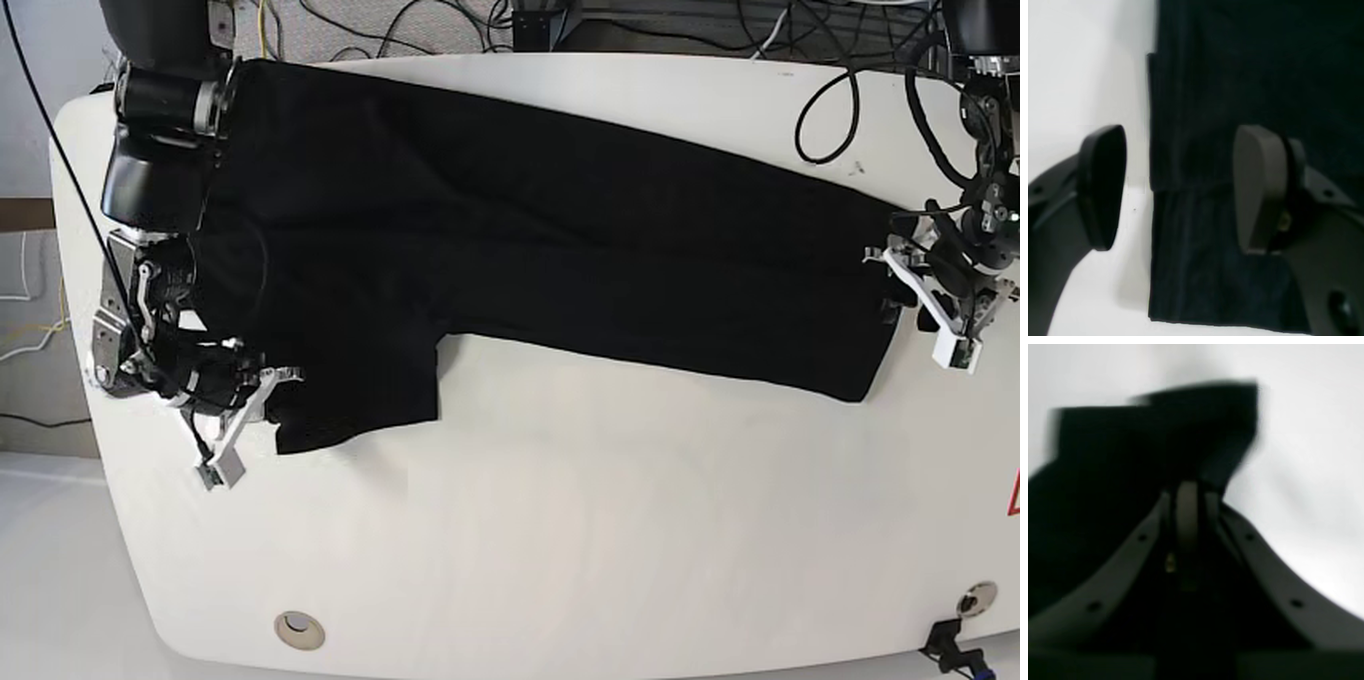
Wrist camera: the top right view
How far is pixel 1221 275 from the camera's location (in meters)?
0.195

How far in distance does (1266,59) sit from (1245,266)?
14.3cm

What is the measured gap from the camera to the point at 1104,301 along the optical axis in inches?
7.61

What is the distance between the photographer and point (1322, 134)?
8.21 inches

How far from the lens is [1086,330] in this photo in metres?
0.193

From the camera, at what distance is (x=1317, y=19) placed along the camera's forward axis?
213 mm

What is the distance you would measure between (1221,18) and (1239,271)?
17.4 centimetres

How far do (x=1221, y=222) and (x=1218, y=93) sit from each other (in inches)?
3.45

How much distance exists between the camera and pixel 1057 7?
188 millimetres

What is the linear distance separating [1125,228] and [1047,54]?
0.126 meters

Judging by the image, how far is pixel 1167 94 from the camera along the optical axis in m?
0.194

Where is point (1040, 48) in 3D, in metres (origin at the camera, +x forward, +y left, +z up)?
(0.189, 0.103, 0.079)

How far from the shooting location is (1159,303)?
0.193 m

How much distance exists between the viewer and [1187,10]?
198 millimetres

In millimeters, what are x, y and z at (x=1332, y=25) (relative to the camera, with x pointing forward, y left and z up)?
(214, -99, 103)

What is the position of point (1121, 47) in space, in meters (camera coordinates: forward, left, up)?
(0.191, 0.049, 0.080)

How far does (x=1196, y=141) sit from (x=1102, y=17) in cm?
10.3

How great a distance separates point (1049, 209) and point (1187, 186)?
125 mm
